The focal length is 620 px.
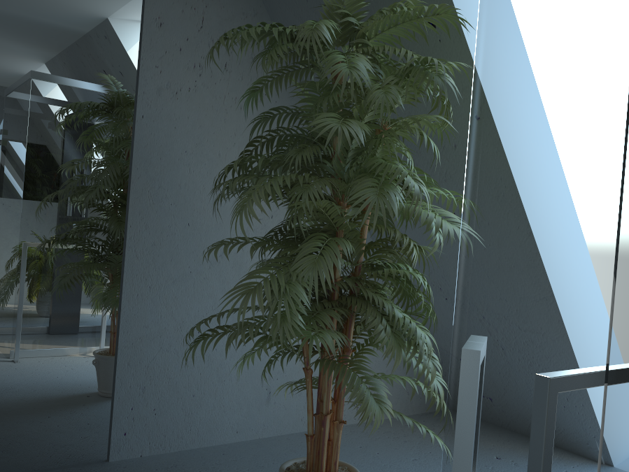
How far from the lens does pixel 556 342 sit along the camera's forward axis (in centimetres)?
45

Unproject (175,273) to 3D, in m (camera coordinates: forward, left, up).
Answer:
(2.91, 0.65, -0.17)

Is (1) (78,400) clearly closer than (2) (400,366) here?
Yes

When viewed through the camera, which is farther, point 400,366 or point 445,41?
point 400,366

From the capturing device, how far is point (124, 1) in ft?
8.96

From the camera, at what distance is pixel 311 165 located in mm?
2005

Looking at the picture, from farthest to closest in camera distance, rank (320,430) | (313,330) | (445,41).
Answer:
(445,41) > (320,430) > (313,330)

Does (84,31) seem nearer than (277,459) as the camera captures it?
Yes

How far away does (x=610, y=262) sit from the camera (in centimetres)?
44

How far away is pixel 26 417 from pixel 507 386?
8.45ft

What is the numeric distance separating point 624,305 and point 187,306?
2660 millimetres

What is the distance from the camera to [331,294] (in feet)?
6.78

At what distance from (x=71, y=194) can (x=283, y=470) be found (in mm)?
1435

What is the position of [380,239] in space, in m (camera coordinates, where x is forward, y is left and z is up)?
(2.23, -0.24, -0.01)

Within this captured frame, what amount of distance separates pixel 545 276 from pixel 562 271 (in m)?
0.01

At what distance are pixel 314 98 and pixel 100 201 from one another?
1.19 metres

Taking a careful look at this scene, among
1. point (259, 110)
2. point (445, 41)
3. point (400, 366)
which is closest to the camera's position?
point (445, 41)

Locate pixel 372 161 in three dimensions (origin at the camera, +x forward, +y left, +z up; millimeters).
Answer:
(1836, -172, 220)

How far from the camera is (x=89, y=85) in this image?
8.73 ft

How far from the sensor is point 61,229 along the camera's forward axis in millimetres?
2624

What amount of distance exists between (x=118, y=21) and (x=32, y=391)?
5.29 ft

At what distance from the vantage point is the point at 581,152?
1.47 ft

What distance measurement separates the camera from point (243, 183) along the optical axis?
2081 mm
